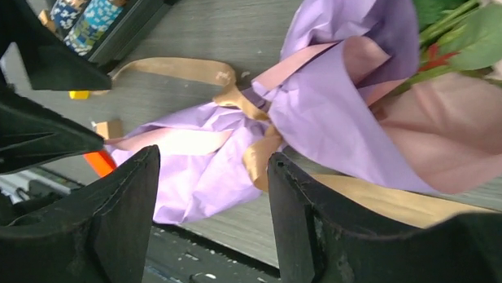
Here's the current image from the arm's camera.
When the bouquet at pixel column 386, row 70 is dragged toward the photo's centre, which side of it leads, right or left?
left
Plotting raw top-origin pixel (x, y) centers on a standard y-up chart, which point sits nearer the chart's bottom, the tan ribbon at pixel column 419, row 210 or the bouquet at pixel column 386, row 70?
the bouquet
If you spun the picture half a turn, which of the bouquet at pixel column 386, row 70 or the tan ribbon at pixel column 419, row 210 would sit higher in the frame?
the tan ribbon
